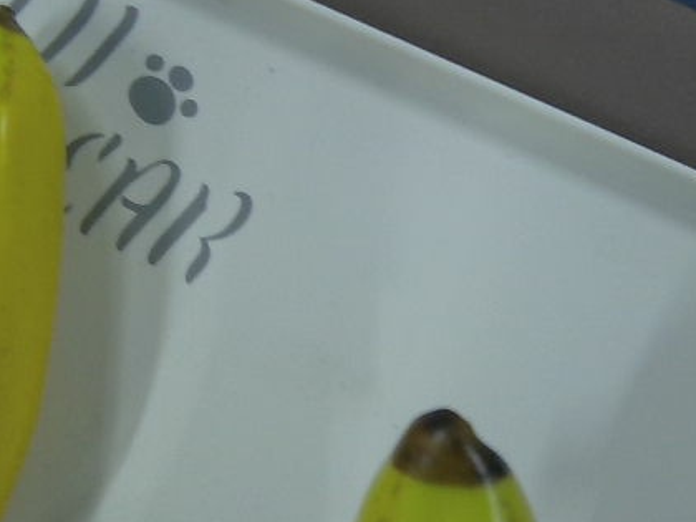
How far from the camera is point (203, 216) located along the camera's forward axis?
217 millimetres

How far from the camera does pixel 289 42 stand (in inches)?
8.46

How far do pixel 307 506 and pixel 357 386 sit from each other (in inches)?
1.39

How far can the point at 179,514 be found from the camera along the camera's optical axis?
218mm

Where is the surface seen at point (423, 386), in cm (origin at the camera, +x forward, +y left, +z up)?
(21.7, -2.1, -3.5)

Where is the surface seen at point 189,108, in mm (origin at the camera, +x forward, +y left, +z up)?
(217, 45, 43)

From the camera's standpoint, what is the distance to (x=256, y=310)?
217mm

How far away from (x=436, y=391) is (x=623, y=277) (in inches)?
2.42

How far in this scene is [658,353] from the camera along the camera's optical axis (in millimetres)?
215

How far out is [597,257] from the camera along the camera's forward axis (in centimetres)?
21.5

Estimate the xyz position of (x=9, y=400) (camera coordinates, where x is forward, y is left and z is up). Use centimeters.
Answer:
(19.0, 8.1, -3.3)

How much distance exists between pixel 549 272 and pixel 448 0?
0.083m

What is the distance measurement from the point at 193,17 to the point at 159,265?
0.071m

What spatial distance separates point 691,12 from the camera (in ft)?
0.709

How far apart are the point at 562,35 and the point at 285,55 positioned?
80mm

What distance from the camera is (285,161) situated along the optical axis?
0.711 feet

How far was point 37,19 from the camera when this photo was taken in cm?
21.7

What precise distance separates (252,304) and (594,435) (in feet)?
0.334
